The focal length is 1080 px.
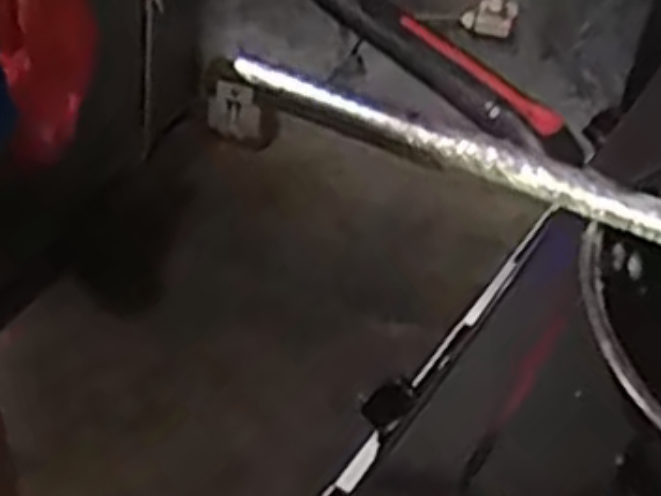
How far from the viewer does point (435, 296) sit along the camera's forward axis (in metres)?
2.04

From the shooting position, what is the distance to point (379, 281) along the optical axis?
2.09 m

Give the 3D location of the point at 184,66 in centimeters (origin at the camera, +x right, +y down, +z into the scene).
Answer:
(-30.4, -37.6, 225.3)

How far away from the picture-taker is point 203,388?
186.1cm

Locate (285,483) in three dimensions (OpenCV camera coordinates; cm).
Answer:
(-7.1, 37.2, 168.7)

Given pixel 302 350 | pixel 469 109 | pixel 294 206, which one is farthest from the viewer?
pixel 294 206

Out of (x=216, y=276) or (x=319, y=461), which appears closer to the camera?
(x=319, y=461)

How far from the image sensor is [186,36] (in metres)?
2.25

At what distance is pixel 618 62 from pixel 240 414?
35.29 inches

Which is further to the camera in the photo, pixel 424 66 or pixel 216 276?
pixel 216 276

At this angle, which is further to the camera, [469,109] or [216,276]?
[216,276]

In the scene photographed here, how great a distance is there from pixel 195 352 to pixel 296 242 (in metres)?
0.35

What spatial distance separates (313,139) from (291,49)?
233 millimetres

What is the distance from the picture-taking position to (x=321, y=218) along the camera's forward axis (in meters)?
2.21

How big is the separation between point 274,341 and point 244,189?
1.350 feet

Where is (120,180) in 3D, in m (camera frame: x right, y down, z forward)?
(-0.417, -0.134, 2.142)

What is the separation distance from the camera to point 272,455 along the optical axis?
1.73 meters

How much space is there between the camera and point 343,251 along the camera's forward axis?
215.8cm

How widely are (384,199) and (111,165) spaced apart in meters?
0.56

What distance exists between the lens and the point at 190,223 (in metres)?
2.16

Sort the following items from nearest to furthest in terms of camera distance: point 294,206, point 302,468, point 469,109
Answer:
point 469,109 → point 302,468 → point 294,206

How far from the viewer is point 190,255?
6.924ft

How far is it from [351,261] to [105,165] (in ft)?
1.67
